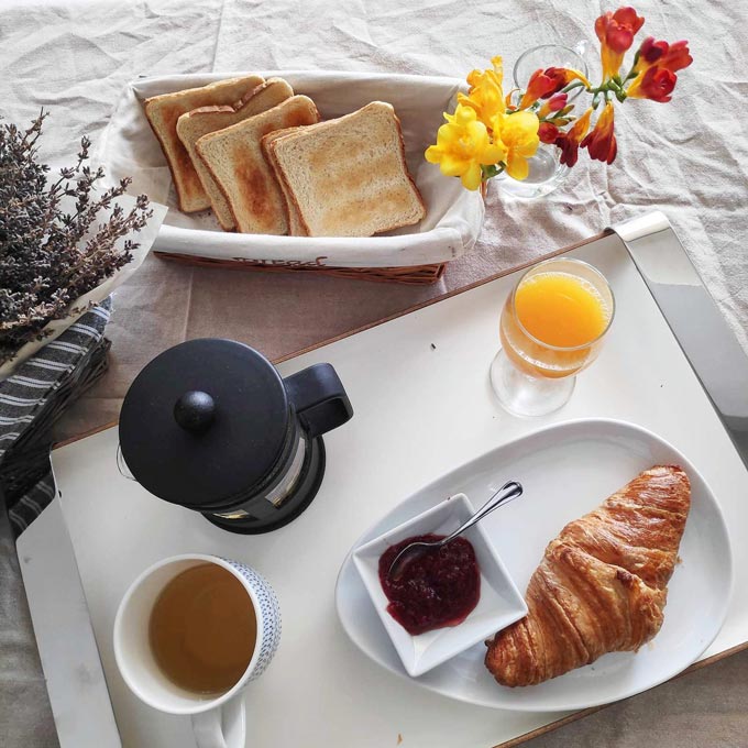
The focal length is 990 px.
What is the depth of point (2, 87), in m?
0.738
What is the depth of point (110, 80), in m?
0.741
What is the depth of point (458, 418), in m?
0.646
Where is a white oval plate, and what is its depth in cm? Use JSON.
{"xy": [524, 541], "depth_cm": 62.1}
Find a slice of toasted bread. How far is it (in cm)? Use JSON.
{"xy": [350, 174], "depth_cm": 69.2}
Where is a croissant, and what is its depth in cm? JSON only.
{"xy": [597, 582], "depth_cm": 57.9}
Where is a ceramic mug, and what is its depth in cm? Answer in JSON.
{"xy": [152, 679], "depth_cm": 55.0}
